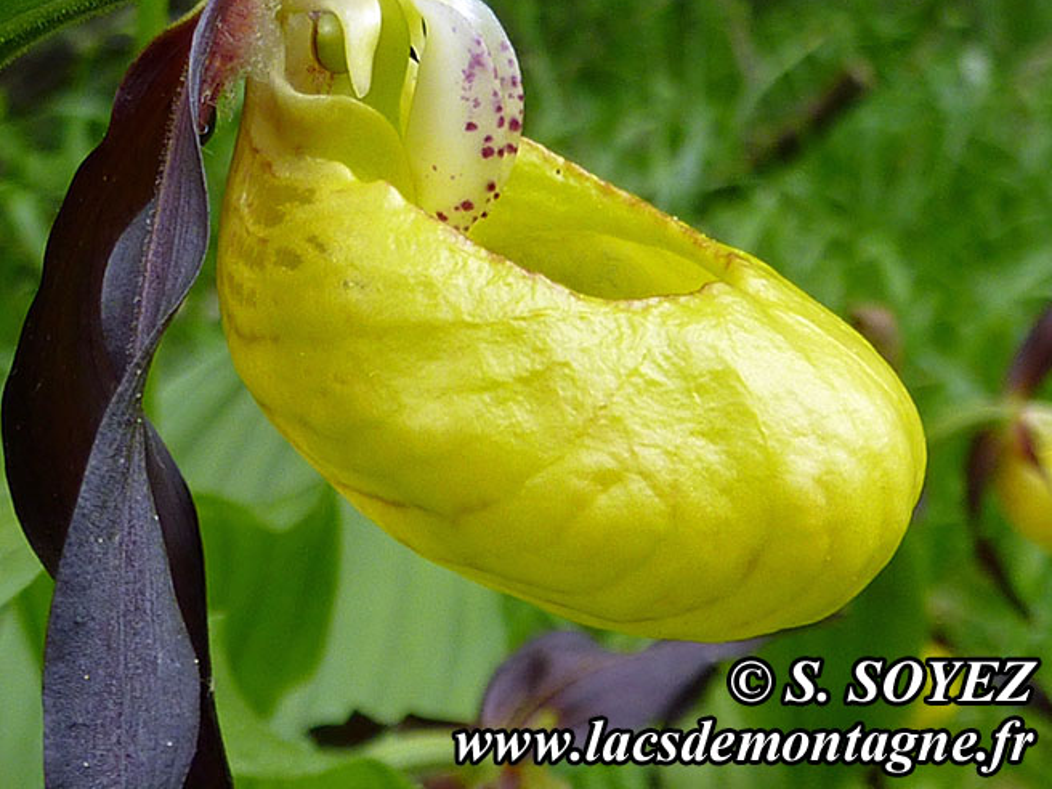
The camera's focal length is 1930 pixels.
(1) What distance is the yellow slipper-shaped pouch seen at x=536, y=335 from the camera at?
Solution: Depth: 8.6 cm.
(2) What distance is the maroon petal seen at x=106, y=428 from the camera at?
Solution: It's roughly 8.1 cm from the lens.
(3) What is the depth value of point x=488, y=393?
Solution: 8.5 cm, roughly.
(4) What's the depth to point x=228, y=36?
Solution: About 9.0 cm.
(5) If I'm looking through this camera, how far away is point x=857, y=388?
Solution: Maybe 8.7 cm.
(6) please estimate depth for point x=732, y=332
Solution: The depth is 8.7 cm.
